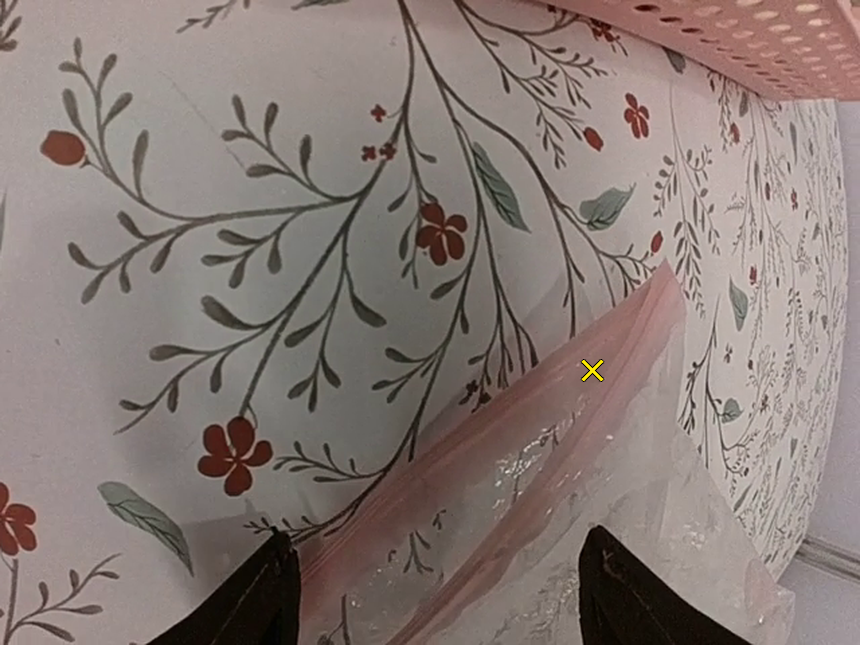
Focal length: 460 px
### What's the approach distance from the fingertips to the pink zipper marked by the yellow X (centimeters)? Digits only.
6.4

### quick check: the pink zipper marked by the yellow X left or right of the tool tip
right

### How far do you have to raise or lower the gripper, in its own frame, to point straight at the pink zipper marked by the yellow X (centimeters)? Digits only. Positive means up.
+0.9

